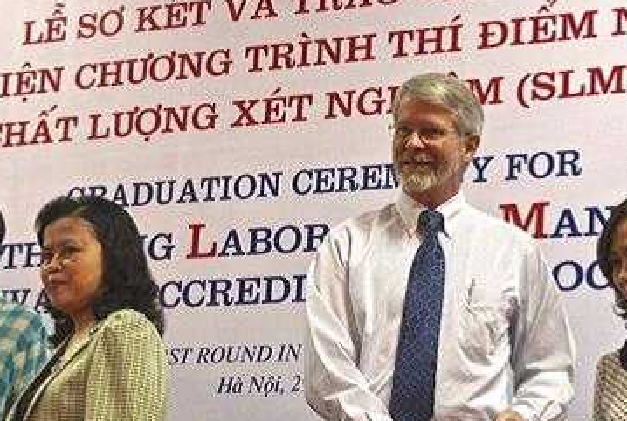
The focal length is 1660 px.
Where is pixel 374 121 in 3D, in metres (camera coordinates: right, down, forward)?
(0.15, -0.22, 4.17)

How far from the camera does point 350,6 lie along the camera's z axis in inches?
169

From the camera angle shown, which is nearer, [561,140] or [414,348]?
[414,348]

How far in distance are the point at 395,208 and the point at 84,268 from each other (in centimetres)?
61

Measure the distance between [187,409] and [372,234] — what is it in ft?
3.85

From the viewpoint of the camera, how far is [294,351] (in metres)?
4.09

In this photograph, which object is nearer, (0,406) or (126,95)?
(0,406)

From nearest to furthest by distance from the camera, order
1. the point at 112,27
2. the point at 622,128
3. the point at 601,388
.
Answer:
the point at 601,388
the point at 622,128
the point at 112,27

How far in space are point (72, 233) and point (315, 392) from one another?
0.55m

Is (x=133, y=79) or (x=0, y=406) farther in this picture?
(x=133, y=79)

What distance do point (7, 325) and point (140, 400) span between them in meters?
0.55

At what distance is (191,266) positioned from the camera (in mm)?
4286

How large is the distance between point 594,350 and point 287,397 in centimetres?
77

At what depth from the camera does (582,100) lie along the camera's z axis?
3.95 meters

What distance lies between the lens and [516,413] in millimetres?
2878

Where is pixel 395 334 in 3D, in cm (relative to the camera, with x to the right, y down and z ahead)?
(15, 22, 299)

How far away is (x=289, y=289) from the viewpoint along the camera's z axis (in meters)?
4.16

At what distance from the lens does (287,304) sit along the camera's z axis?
4.14 metres

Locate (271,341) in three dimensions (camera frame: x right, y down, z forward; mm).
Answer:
(-105, 327, 4130)

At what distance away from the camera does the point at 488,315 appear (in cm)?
301

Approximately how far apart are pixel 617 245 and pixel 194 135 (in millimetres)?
1826

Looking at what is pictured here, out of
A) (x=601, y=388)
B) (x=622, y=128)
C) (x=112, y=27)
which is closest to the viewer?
(x=601, y=388)

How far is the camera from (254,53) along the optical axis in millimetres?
4398
